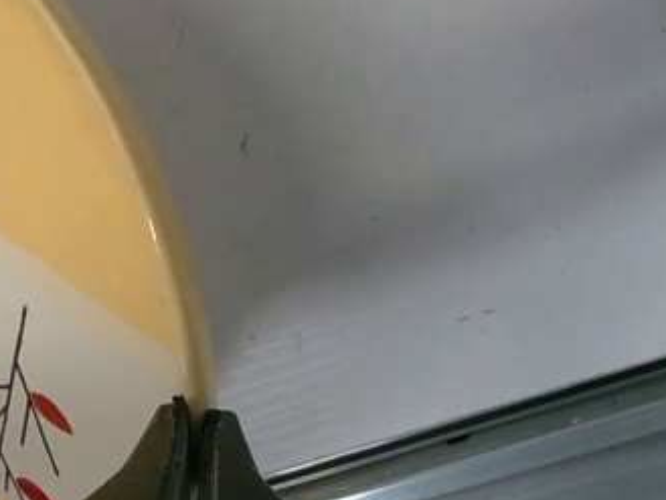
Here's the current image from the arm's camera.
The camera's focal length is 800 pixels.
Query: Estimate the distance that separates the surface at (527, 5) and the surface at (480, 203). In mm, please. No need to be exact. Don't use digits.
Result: fifty-six millimetres
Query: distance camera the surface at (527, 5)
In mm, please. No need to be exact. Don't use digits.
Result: two hundred thirty-four millimetres
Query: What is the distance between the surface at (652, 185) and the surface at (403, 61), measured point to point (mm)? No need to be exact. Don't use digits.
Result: eighty-three millimetres
